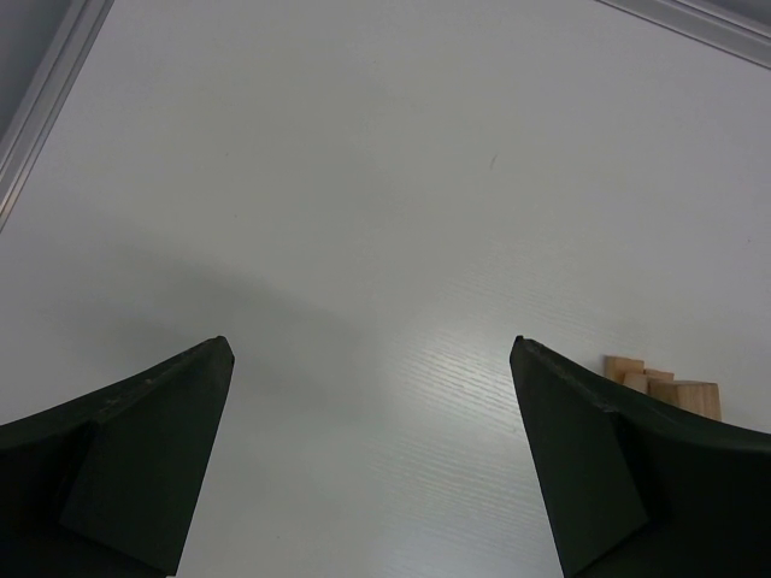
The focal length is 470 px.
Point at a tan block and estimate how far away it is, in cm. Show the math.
Location: (617, 366)
Edge pixels: (605, 370), (643, 370)
Size in pixels = 643 - 605 = 38 px
Real size ≈ 2.9 cm
Depth = focal length * real size / size in pixels = 470 * 2.9 / 38 = 35.9 cm
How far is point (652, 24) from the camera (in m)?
0.420
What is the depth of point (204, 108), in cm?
37.8
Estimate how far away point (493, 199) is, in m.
0.387
